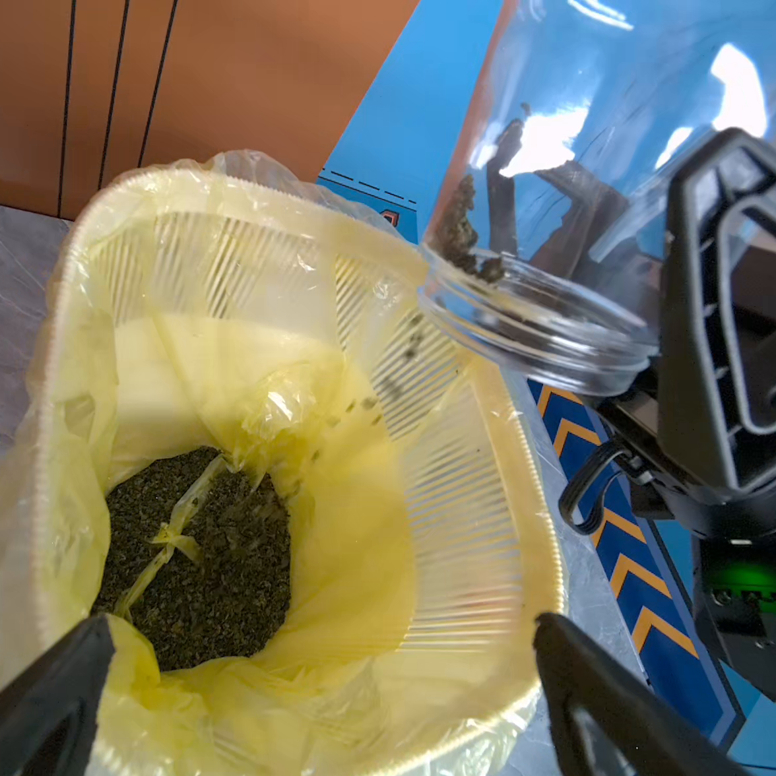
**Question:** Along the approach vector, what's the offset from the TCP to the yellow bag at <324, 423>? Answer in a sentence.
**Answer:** Measured along the approach axis, the fingertips are short of the yellow bag at <324, 423> by 27.7cm.

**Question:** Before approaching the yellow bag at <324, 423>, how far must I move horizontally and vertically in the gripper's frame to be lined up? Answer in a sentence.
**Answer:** The alignment correction needed for the yellow bag at <324, 423> in gripper coordinates is 0.2cm to the left and 11.6cm down.

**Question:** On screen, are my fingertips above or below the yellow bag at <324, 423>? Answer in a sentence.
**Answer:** The fingertips appear below the yellow bag at <324, 423> in the photo.

